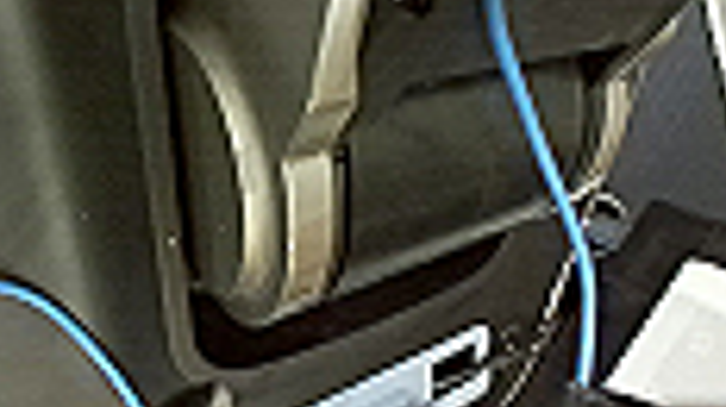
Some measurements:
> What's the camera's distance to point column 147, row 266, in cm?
Approximately 20.3 centimetres.
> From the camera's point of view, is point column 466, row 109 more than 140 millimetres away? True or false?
True.
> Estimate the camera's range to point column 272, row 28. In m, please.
Looks like 0.143 metres.
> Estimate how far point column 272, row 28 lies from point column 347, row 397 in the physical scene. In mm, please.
Estimated: 233 millimetres.
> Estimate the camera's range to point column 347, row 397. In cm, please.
Around 31.7 centimetres.
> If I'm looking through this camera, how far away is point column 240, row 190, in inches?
6.4 inches from the camera.
